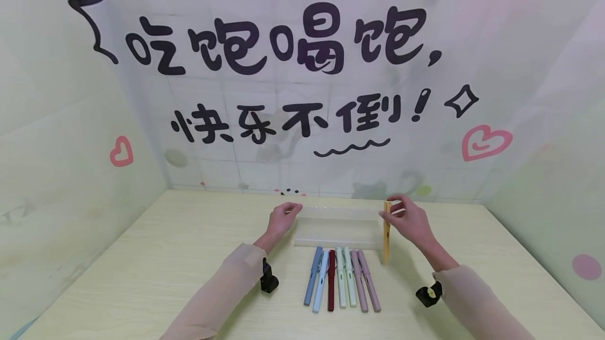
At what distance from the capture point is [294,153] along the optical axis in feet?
2.020

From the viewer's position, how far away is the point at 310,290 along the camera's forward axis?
44.6 centimetres

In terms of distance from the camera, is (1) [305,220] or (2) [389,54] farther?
(1) [305,220]

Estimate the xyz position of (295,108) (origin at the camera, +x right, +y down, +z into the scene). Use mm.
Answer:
(-37, -157, 535)

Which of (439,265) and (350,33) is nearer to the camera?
(439,265)

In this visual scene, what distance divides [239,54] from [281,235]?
0.421m

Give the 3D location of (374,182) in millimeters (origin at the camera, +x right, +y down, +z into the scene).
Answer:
(193, 46, 680)

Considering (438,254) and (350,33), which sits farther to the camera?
(350,33)

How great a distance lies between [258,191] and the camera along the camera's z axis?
71.8 cm

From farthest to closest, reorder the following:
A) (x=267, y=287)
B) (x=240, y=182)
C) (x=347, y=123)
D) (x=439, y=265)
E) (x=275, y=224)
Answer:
(x=240, y=182)
(x=347, y=123)
(x=275, y=224)
(x=267, y=287)
(x=439, y=265)

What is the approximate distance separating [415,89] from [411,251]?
1.373 feet

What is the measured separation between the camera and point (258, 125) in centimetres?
56.2

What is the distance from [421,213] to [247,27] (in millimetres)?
519

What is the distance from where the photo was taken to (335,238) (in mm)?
563

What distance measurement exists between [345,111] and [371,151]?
6.03 inches

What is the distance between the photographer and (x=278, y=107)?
20.94 inches

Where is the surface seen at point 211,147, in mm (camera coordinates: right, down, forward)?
(-268, -62, 610)

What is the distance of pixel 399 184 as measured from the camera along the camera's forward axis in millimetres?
678

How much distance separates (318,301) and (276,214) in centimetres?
20.7

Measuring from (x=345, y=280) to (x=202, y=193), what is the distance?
0.509 meters

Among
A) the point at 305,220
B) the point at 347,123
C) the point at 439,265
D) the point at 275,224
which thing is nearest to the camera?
the point at 439,265

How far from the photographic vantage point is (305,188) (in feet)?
2.301

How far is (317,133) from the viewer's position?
1.894 ft
